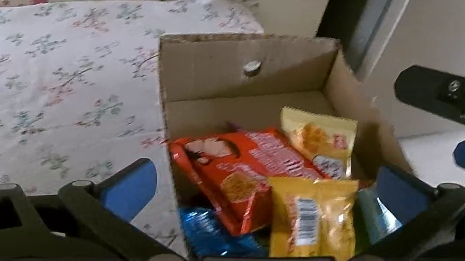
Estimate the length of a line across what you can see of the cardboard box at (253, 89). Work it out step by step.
Real span ≈ 21.3 cm
Opposite edges: (159, 70), (382, 116)
Span in the image = √((382 − 159)² + (116 − 70)²) = 228 px
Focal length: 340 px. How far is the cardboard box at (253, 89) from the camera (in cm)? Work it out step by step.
Distance = focal length × real span / span in the image = 340 × 21.3 / 228 = 31.8 cm
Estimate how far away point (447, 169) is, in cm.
73.6
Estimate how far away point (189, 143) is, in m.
0.22
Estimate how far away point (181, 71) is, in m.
0.32
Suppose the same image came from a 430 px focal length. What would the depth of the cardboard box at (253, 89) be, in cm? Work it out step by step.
Distance = focal length × real span / span in the image = 430 × 21.3 / 228 = 40.2 cm
